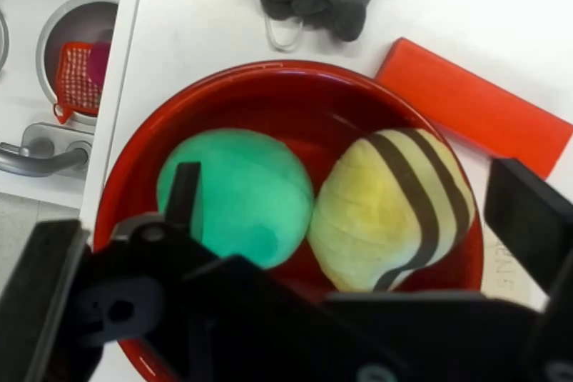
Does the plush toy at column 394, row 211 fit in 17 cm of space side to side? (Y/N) Y
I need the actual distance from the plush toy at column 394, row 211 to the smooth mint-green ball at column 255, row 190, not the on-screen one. 5.5 cm
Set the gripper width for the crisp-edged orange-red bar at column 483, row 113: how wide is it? 2.9 cm
